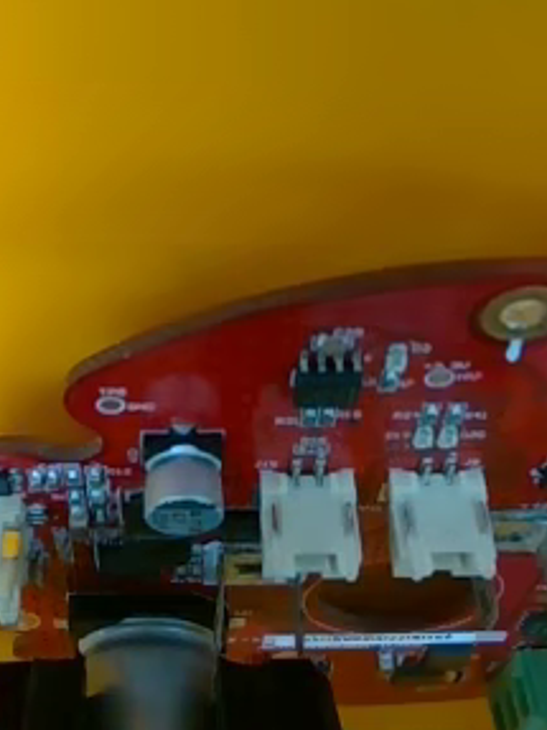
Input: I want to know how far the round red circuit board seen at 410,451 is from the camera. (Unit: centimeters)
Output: 9.6cm
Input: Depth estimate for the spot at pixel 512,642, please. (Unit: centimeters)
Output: 13.1cm
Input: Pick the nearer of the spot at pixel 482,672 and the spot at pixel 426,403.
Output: the spot at pixel 426,403
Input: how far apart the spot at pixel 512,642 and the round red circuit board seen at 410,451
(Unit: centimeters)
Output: 4.7cm
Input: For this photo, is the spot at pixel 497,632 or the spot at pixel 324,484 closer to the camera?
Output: the spot at pixel 324,484
